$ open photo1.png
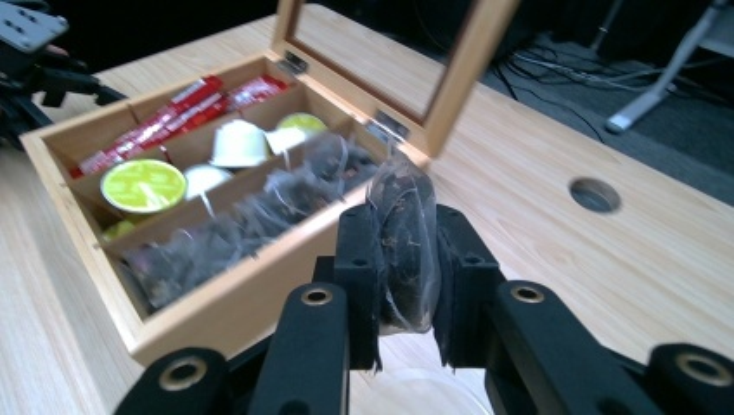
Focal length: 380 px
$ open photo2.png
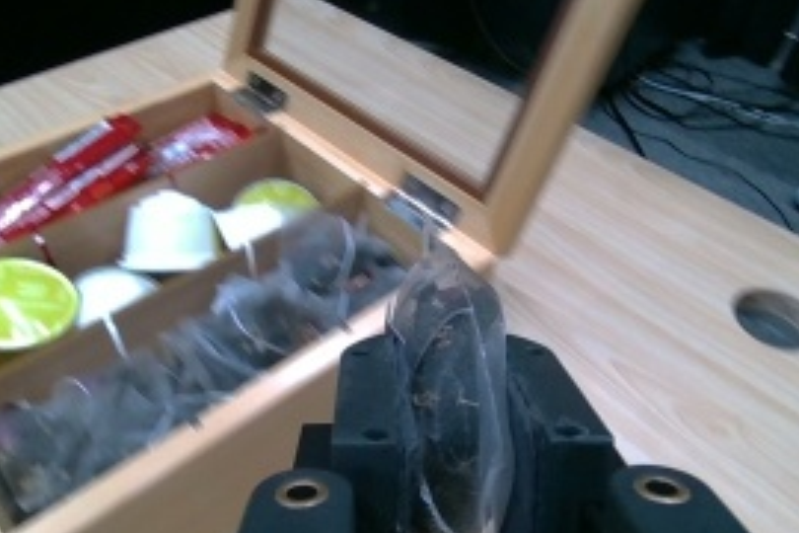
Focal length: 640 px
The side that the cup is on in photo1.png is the left.
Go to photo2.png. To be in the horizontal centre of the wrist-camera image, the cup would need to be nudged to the right.
